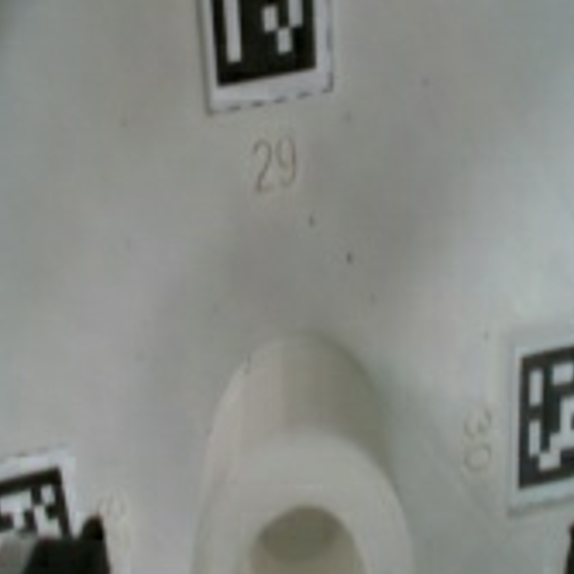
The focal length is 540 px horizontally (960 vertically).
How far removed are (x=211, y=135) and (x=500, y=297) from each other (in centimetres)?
6.8

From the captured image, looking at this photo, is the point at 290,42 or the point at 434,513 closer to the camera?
the point at 290,42

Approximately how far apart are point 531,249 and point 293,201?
54mm

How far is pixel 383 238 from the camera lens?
0.393ft

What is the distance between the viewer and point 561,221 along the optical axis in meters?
0.12

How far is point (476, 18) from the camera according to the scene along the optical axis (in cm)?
11.1

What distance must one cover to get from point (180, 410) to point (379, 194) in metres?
0.05

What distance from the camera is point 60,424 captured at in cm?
12.4

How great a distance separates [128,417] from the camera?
12.5 centimetres

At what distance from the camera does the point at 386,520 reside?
11.2 cm

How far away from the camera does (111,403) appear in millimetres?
124

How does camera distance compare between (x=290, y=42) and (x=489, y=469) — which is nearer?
(x=290, y=42)

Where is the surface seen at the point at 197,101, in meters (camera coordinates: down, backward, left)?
(-0.022, -0.112, 0.018)

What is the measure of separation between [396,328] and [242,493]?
0.04 metres

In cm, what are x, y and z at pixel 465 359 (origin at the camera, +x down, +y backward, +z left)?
(0.9, -12.6, -4.2)

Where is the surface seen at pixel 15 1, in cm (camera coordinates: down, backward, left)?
(-3.1, -10.7, 5.2)

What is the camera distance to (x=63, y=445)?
126 mm

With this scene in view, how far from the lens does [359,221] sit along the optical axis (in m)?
0.12

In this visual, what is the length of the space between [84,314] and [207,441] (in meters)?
0.03

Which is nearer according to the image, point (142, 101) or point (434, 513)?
point (142, 101)
